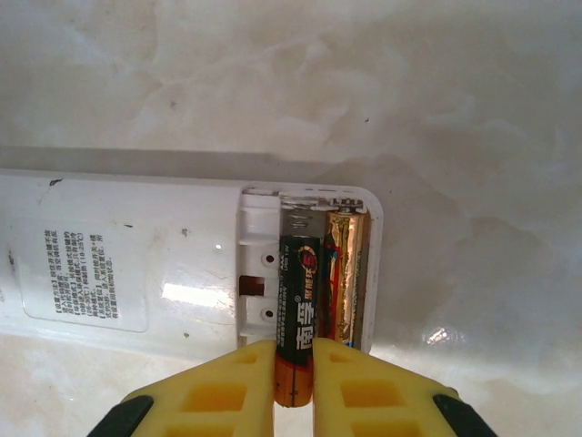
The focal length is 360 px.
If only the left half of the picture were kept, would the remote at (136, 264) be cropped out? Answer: No.
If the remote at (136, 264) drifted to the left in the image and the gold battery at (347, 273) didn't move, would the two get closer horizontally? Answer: No.
